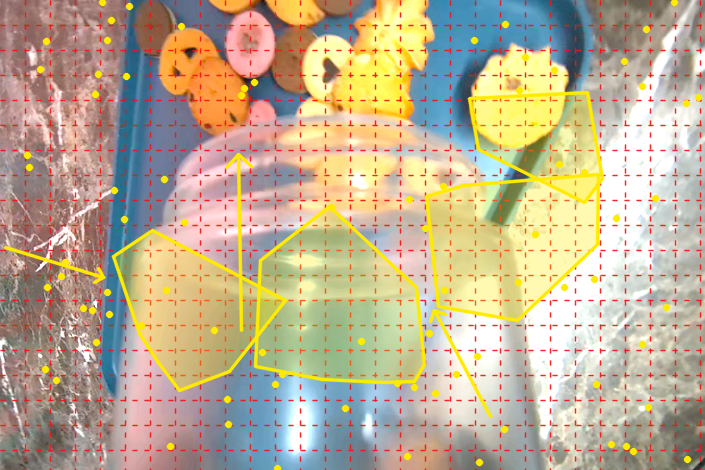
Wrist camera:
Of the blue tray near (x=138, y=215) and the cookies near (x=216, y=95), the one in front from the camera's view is the cookies.
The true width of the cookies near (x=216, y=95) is 4.0 centimeters.
